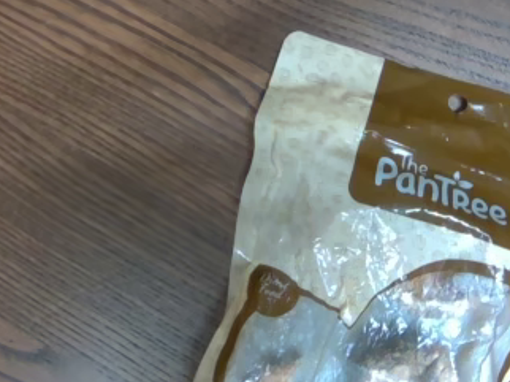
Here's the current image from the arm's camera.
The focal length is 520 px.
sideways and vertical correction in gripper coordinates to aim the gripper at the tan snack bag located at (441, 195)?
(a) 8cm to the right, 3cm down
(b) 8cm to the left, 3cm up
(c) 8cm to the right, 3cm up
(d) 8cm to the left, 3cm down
(a)
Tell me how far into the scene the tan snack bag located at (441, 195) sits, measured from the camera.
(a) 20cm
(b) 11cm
(a)
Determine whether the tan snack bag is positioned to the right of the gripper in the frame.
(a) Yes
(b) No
(a)
